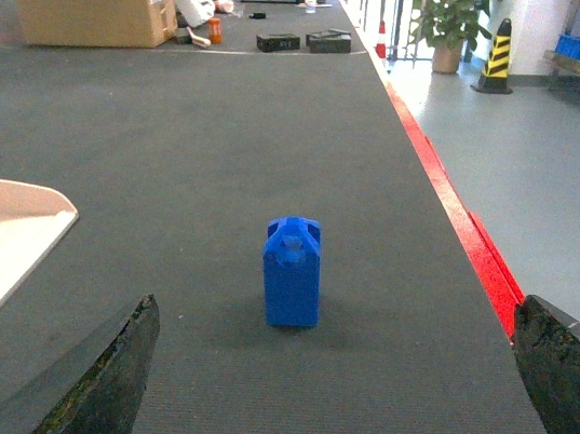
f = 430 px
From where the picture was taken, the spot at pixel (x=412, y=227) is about 52.4 centimetres away.
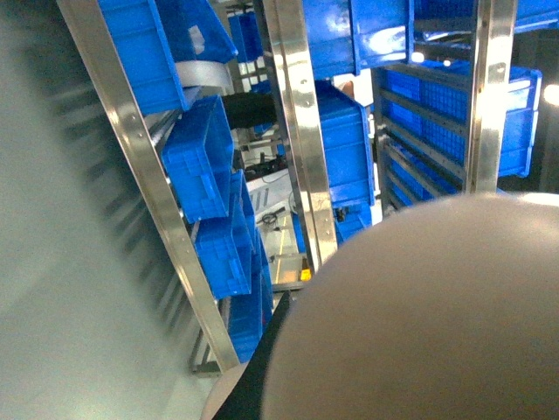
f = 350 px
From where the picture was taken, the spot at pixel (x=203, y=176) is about 129.4 centimetres away.
